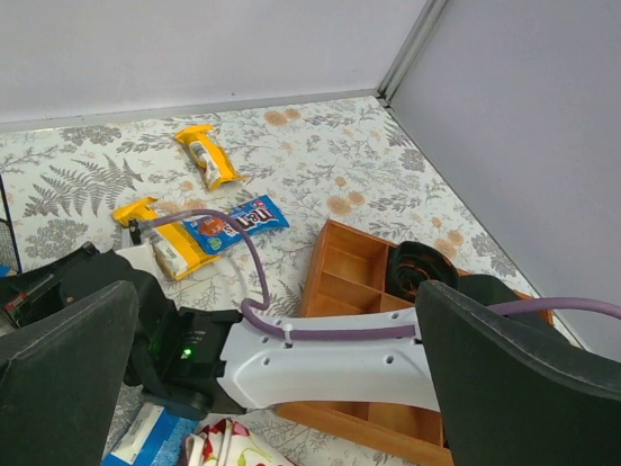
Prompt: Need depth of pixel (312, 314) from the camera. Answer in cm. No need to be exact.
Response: approx. 61 centimeters

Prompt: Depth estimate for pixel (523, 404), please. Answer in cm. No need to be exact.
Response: approx. 9 centimeters

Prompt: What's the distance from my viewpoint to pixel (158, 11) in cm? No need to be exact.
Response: approx. 63 centimeters

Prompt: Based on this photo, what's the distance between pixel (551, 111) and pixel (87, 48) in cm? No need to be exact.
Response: approx. 70 centimeters

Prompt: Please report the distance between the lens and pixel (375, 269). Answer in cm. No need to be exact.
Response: approx. 68 centimeters

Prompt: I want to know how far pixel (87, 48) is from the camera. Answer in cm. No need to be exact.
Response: approx. 62 centimeters

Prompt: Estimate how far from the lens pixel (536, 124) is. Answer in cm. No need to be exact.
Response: approx. 81 centimeters

